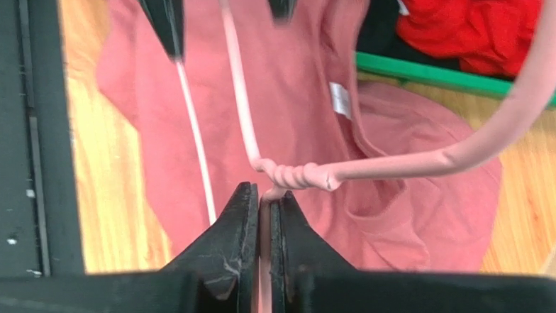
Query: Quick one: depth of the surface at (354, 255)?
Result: 16.1 inches
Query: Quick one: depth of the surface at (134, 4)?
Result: 16.1 inches
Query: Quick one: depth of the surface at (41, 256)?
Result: 16.0 inches
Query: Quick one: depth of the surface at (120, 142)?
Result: 16.6 inches
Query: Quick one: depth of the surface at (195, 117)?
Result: 15.1 inches
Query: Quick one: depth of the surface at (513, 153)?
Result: 18.7 inches
